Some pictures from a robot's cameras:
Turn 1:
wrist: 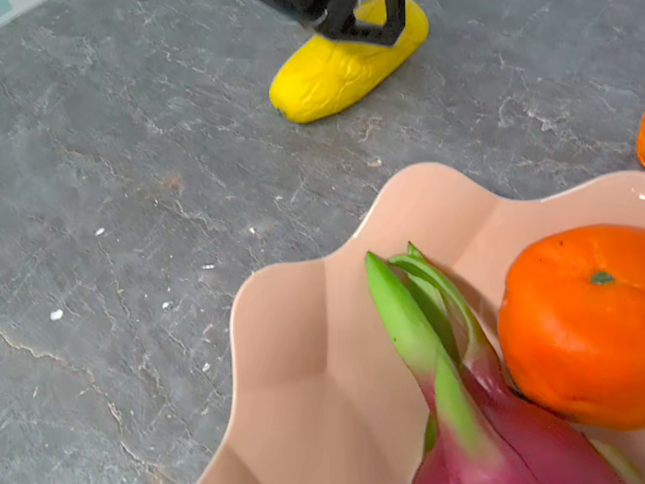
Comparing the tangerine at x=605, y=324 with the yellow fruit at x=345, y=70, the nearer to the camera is the tangerine.
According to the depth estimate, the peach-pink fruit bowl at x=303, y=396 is 244 millimetres from the camera.
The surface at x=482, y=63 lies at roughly 389 millimetres from the camera.
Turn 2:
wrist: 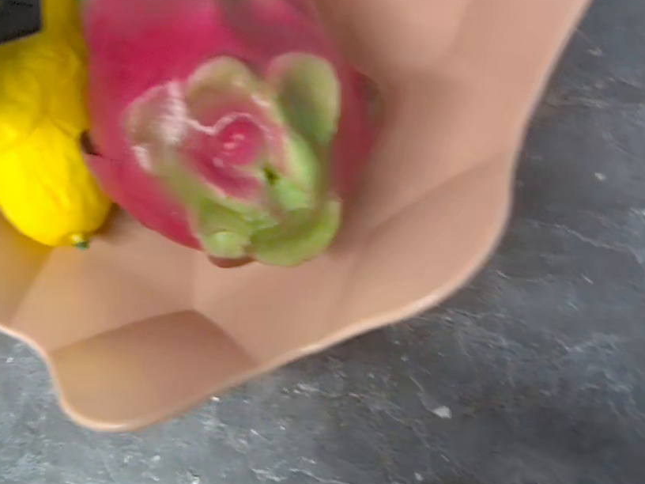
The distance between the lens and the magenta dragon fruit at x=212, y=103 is 125 millimetres.
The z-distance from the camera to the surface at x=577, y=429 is 176 millimetres.
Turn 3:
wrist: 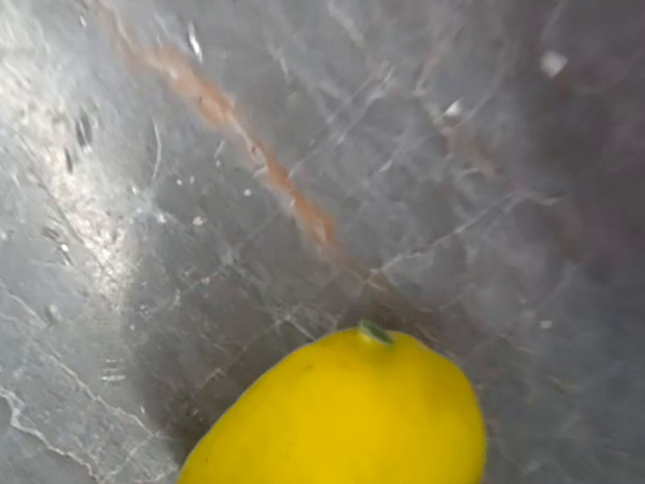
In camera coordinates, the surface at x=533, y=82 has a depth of 112 millimetres.
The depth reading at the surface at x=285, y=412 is 93 millimetres.
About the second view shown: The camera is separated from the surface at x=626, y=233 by 191 millimetres.
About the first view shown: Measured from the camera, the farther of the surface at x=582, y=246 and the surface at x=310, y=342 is the surface at x=310, y=342.
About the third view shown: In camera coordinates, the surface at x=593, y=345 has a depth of 132 millimetres.
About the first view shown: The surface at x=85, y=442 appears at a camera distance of 275 millimetres.
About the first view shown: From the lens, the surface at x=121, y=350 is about 301 millimetres away.
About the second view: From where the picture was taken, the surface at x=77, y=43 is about 187 millimetres away.
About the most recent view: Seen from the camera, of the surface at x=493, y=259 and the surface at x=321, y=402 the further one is the surface at x=493, y=259.
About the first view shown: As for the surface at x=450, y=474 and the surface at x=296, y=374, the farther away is the surface at x=296, y=374.
